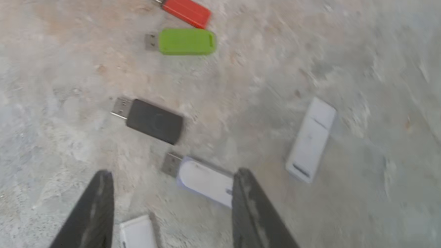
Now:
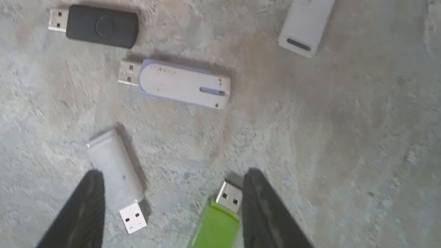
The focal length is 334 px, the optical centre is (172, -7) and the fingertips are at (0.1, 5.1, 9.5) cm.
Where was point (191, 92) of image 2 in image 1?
[219, 192]
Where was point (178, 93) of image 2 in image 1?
[209, 191]
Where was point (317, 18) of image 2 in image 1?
[314, 153]
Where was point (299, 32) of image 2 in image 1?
[302, 161]
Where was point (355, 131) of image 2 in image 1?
out of view
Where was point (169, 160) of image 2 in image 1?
out of view
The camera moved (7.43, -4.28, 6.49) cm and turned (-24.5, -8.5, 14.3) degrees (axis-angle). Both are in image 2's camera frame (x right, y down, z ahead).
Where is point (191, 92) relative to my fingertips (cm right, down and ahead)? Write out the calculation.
In image 1: (219, 192)
Lens distortion: small
Corrected for the turn = (219, 192) rotated by (24.5, 8.5, -14.3) degrees = (288, 14)
Parallax in x = 288 - 191 = 97 px
Pixels from centre = 288 - 172 = 116 px
Depth = (focal length * move right - pixels from centre * move ahead) / parallax = (334 * 7.43 - 116 * 6.49) / 97 = (2481.62 - 752.84) / 97 = 1728.78 / 97 = 17.8 cm
Right of the camera: about 1.0 cm
Down from the camera: about 4.9 cm
From the fingertips = (right, down, depth) - fingertips = (1.0, 4.9, 17.8) - (0.1, 5.1, 9.5) = (0.9, -0.2, 8.3) cm
Would the fingertips close on that exact spot? no
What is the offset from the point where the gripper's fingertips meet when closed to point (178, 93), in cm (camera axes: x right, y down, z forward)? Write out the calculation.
In image 1: (209, 191)
Lens distortion: small
Corrected for the turn = (209, 191) rotated by (24.5, 8.5, -14.3) degrees = (279, 15)
Parallax in x = 279 - 178 = 101 px
Pixels from centre = 279 - 172 = 107 px
Depth = (focal length * move right - pixels from centre * move ahead) / parallax = (334 * 7.43 - 107 * 6.49) / 101 = (2481.62 - 694.43) / 101 = 1787.19 / 101 = 17.7 cm
Right of the camera: about 0.3 cm
Down from the camera: about 4.9 cm
From the fingertips = (right, down, depth) - fingertips = (0.3, 4.9, 17.7) - (0.1, 5.1, 9.5) = (0.2, -0.2, 8.2) cm
Would the fingertips close on that exact spot? no
